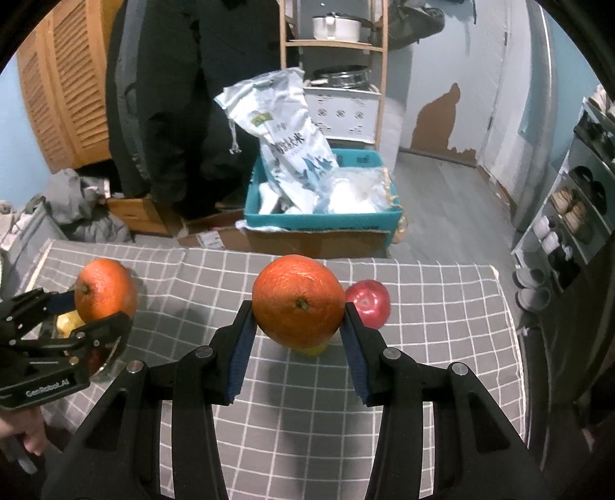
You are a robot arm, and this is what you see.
### Between the teal crate near (323, 221) and the surface at (269, 186), which is nearer the lens?
The teal crate near (323, 221) is closer.

### Need depth of the white sack near (286, 127) from the camera. (Unit: centimeters)
Roughly 52.1 cm from the viewpoint.

### What is the distance between the camera and the surface at (435, 320) in centimeters?
Roughly 31.2 cm.

### Is the surface at (392, 252) nearer the camera than the surface at (375, 109), or is it the reverse?
the surface at (375, 109)

### Which of the surface at (266, 285) or the surface at (390, 57) is the shorter distance from the camera?
Looks like the surface at (266, 285).

### How far away from the viewer does the surface at (195, 421) sit in centimeters?
Depth: 4.4 cm.

### Can you measure the teal crate near (323, 221) to the white sack near (286, 127) in centimeters?
Approximately 25.0 cm.

### What's the as-the-crow-flies distance from the surface at (390, 57) to the surface at (375, 109) in centimeters?
~40.3 cm

